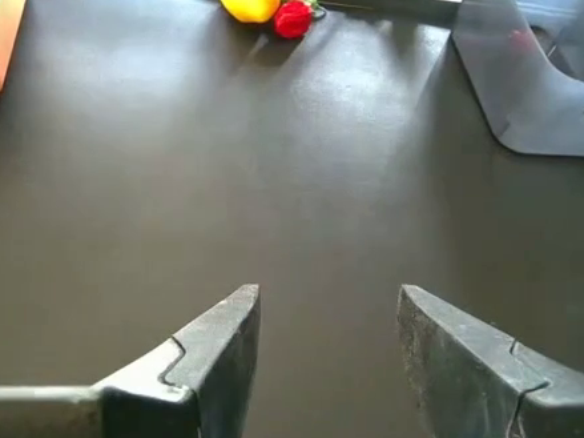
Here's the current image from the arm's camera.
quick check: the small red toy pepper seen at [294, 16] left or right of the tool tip left
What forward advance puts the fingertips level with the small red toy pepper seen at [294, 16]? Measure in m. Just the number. 0.334
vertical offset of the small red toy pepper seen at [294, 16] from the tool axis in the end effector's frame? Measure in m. up by 0.103
